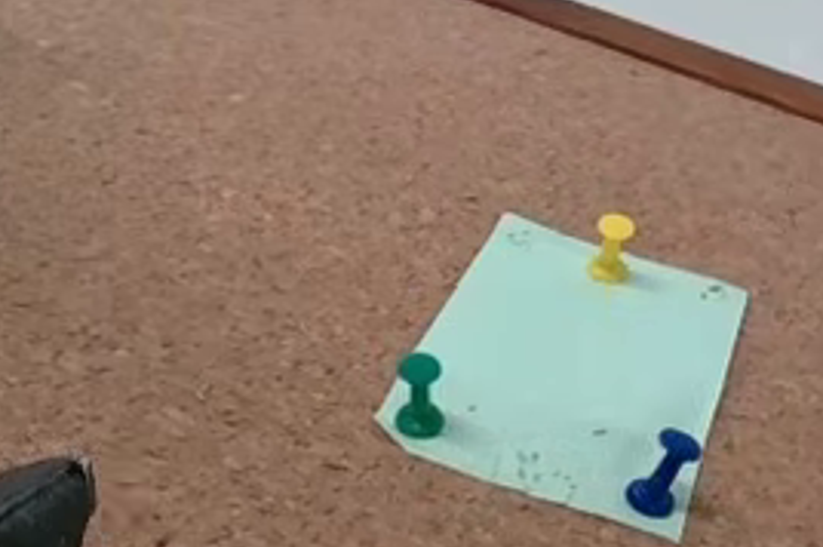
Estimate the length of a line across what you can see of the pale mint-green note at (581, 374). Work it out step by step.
True span ≈ 4.9 cm
Opposite edges: (432, 327), (713, 416)
Span in pixels = √((713 - 432)² + (416 - 327)²) = 295 px
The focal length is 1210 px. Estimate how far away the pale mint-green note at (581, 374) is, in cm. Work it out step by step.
Distance = focal length · true span / span in pixels = 1210 · 4.9 / 295 = 20.1 cm
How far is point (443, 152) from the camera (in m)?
0.261
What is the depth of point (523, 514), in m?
0.175
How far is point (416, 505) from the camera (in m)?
0.175
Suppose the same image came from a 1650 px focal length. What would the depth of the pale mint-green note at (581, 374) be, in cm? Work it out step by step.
Distance = focal length · true span / span in pixels = 1650 · 4.9 / 295 = 27.4 cm
